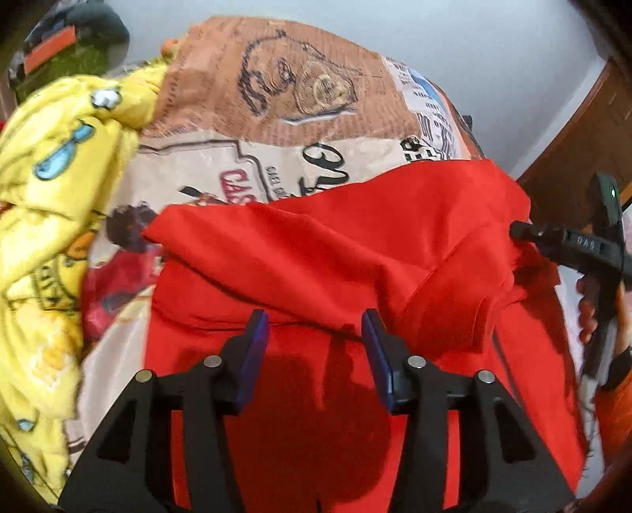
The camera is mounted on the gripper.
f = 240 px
Operator: Tell me the distance from the viewpoint to the point at (384,81). Answer in a sentence.
Robot: The distance from the camera to the point at (384,81) comes out to 40.3 centimeters.
Operator: What depth does the camera see the large red cloth garment seen at (327,253) at? Answer in a sentence.
Robot: Measured from the camera, the large red cloth garment seen at (327,253) is 17.7 centimeters away.
Operator: For this image, determine the depth of the point at (384,248). Answer in a sentence.
Robot: The point at (384,248) sits 18.6 centimeters from the camera.
Operator: Of the point at (317,231) and the point at (268,153), which lies nearer to the camera? Answer in a sentence.
Robot: When the point at (317,231) and the point at (268,153) are compared by distance to the camera, the closer is the point at (317,231).
